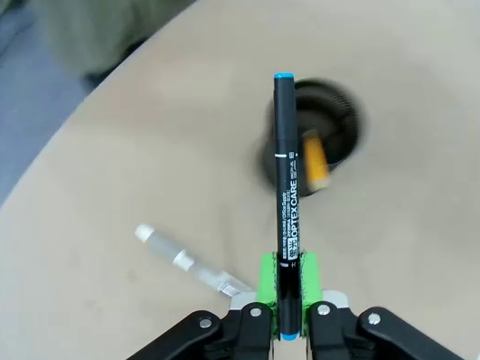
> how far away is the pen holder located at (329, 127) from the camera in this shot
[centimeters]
28.6
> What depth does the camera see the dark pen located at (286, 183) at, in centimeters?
13.5
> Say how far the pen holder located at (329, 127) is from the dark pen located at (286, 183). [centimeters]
16.5
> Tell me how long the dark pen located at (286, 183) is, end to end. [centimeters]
11.7
